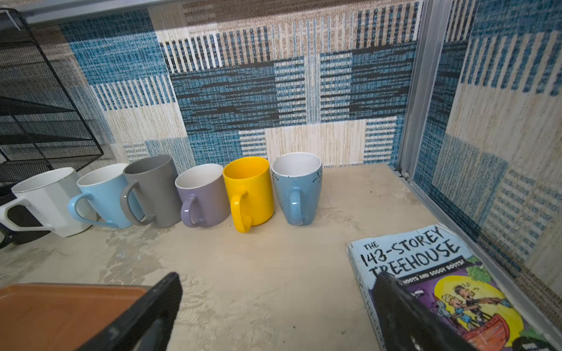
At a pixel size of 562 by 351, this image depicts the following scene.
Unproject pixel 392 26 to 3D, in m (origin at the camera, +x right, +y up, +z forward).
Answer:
(0.234, 0.278, 0.401)

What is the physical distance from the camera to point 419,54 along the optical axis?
0.406 m

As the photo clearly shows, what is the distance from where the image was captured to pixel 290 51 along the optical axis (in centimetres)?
43.6

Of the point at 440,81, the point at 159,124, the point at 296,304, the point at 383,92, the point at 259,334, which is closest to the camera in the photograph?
the point at 259,334

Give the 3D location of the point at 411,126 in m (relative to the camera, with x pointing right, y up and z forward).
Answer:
(0.307, 0.100, 0.454)

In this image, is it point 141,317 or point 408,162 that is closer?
point 141,317

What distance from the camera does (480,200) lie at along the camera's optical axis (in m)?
0.315

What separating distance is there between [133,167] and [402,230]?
482 millimetres

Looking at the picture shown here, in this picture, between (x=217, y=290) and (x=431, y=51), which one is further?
(x=431, y=51)

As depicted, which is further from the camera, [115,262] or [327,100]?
[327,100]

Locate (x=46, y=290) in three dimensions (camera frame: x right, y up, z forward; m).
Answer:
(-0.334, -0.158, 0.284)

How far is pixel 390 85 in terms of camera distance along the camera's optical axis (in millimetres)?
448

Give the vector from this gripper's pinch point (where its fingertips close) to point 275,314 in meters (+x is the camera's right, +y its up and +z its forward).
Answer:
(-0.001, -0.105, 0.137)

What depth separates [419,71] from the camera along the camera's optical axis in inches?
16.41

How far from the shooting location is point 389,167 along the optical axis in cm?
48.4

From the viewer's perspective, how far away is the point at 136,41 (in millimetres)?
445

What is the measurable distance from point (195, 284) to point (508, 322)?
13.19 inches

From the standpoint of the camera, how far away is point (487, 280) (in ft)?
0.662

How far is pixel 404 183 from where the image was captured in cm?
41.7

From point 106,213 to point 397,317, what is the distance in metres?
0.466

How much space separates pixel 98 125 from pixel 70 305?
45.1cm

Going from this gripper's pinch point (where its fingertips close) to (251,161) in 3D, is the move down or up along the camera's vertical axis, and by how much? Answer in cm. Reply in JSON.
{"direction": "up", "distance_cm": 7.0}

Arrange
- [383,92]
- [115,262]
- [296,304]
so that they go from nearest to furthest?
[296,304]
[115,262]
[383,92]

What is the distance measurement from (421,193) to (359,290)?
328mm

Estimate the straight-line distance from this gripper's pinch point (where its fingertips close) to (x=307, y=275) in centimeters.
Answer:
19.5

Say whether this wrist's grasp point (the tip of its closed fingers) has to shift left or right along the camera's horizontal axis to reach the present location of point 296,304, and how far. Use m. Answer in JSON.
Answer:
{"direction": "right", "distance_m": 0.023}

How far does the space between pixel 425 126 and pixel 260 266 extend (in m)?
0.451
